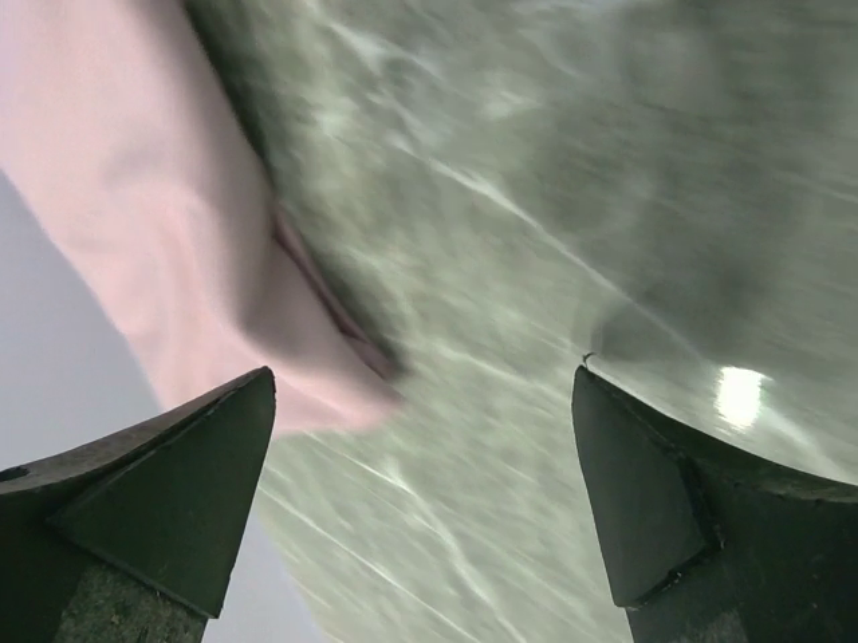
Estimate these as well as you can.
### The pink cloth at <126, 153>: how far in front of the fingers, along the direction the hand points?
around 8.0 centimeters

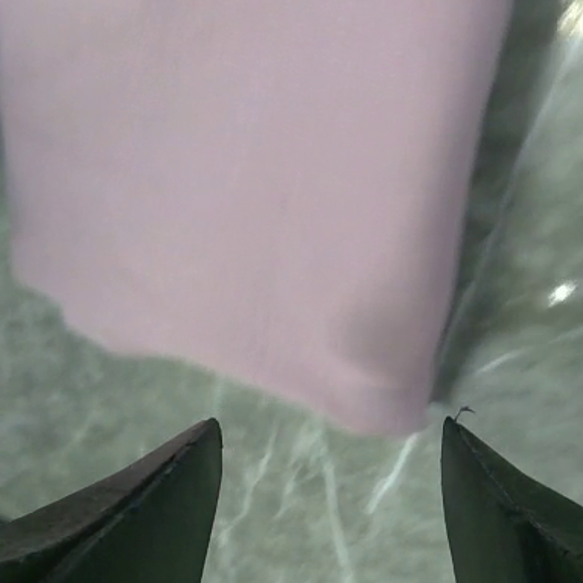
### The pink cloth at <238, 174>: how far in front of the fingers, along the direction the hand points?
around 7.1 centimeters

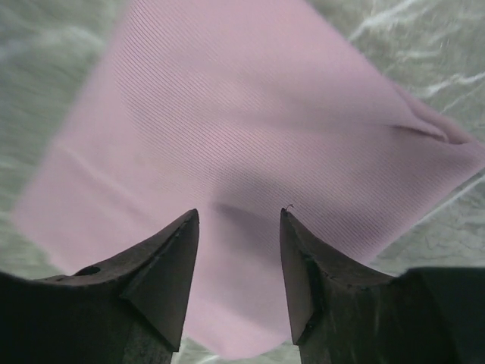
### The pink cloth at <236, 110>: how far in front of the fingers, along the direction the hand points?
around 3.2 centimeters

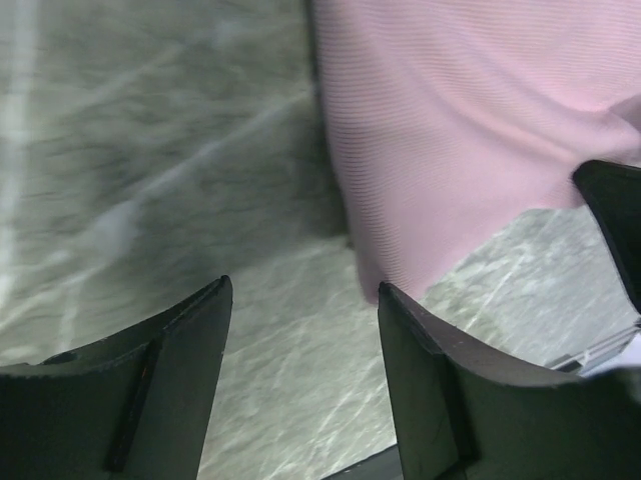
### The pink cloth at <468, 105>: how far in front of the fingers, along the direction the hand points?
around 5.9 centimeters

